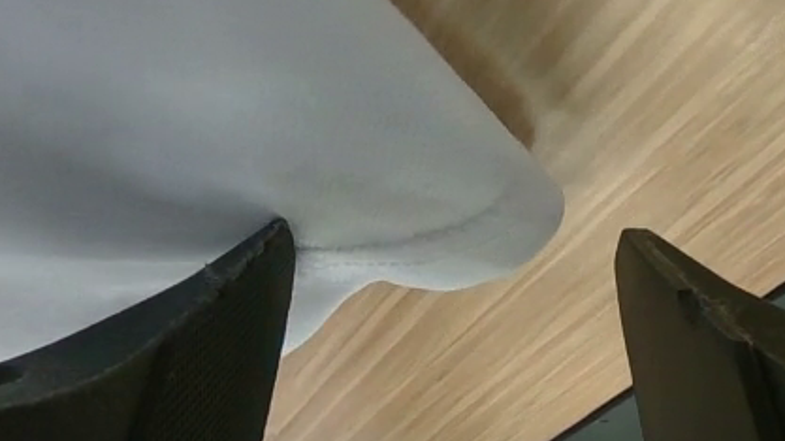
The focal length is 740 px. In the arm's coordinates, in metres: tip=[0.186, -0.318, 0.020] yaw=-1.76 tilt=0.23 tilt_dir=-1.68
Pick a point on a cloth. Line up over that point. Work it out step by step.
Cloth: pixel (132, 65)
Going straight down, the gripper lands at: (451, 206)
Offset right in the image ≈ -0.048 m
Offset up in the image ≈ 0.049 m
Image right, in the arm's axes = (cos(yaw), sin(yaw)) = (cos(-1.76), sin(-1.76)) = (-0.188, -0.982)
Image up, in the arm's axes = (-sin(yaw), cos(yaw)) = (0.982, -0.188)
Move = offset right · image right + offset up · image up = -0.048 · (-0.188, -0.982) + 0.049 · (0.982, -0.188) = (0.057, 0.038) m
New position = tip + move = (0.186, -0.318) + (0.057, 0.038) = (0.243, -0.280) m
Distance to move = √(0.057² + 0.038²) = 0.069 m
Lined up before the move (within 0.02 m)? 0.069 ≥ 0.02, so no
